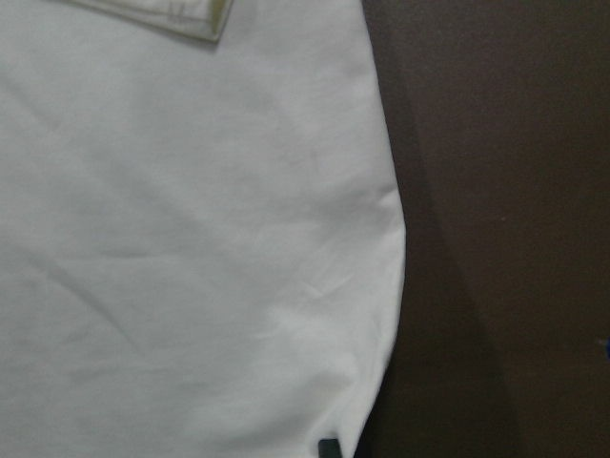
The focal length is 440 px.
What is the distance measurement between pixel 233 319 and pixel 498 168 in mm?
122

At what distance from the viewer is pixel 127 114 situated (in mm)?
191

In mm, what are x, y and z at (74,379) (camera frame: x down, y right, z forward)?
(68, -104, 197)

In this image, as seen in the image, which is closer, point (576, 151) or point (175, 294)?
point (576, 151)

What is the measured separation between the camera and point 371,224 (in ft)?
0.575

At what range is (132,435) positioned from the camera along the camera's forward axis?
0.633 feet

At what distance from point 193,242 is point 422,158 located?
0.100m

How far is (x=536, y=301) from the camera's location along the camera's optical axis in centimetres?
16.8

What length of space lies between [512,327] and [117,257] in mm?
165

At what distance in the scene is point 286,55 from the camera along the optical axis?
180mm

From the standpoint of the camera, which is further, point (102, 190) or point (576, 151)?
point (102, 190)

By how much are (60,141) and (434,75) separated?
163mm

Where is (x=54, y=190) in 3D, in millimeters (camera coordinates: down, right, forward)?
(-17, -112, 197)

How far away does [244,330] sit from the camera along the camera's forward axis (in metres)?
0.184

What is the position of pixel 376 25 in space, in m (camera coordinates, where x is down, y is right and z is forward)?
(-0.081, 0.028, 0.176)

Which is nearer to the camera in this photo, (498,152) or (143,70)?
(498,152)

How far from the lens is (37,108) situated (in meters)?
0.198

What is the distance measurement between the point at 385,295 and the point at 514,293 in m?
0.049

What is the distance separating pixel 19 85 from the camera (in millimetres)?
199

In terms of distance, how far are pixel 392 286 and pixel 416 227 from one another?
0.025 meters

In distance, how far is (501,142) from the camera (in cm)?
16.9
